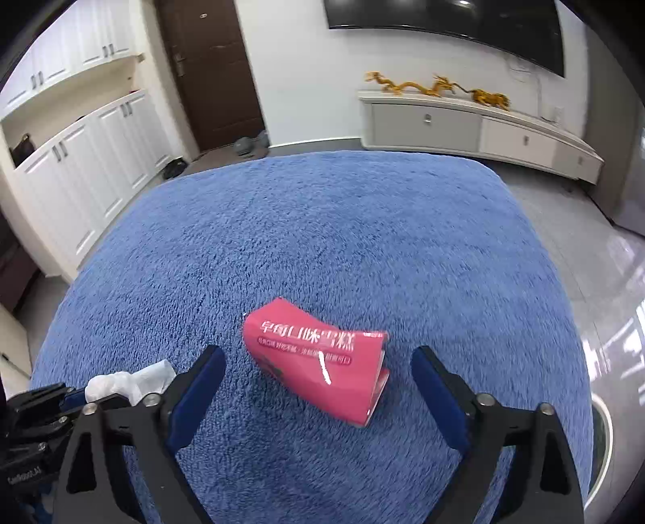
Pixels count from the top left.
1. Tell me the distance from the camera to pixel (228, 176). (Unit: mm) Reply in plain English.
It's 302 mm away.
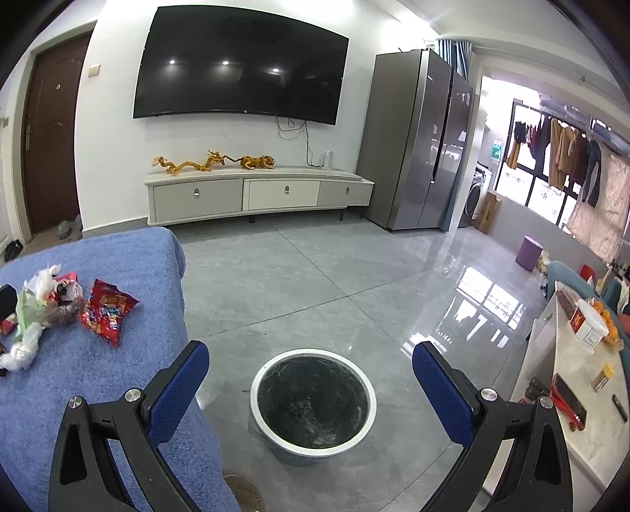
2. Tell me the distance from the camera to pixel (214, 367). (Unit: mm) Reply in plain English.
It's 727 mm away.
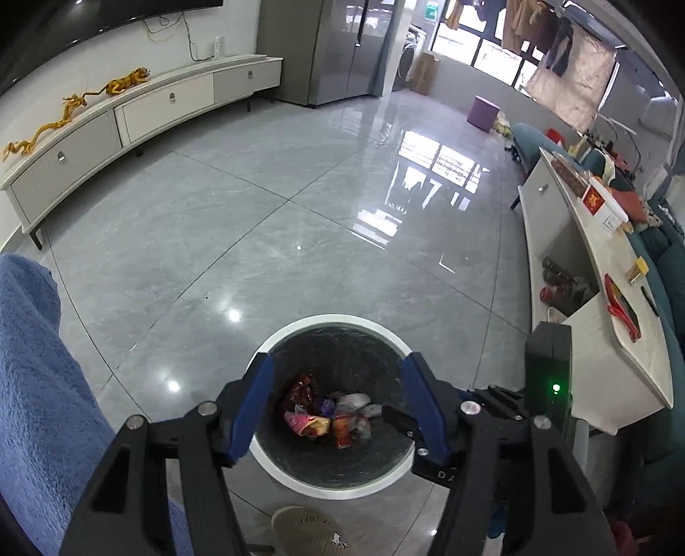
3. Tell me the distance from the camera to pixel (415, 503). (Unit: mm) Reply in plain English.
It's 430 mm away.
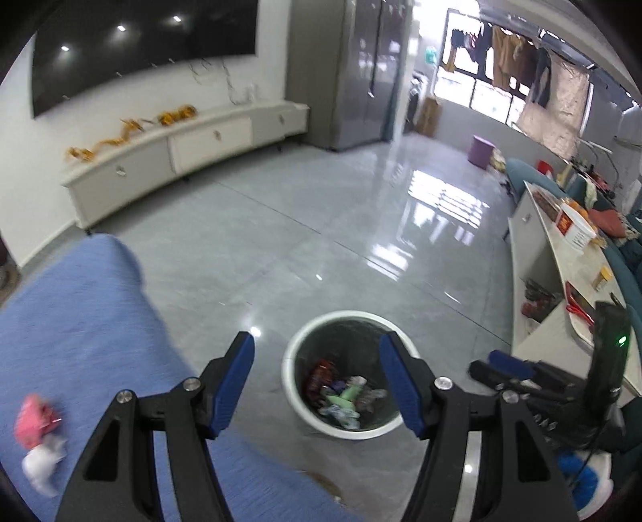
4. Tell me the distance from the camera to pixel (229, 220). (Unit: mm) Reply in plain English.
It's 1126 mm away.
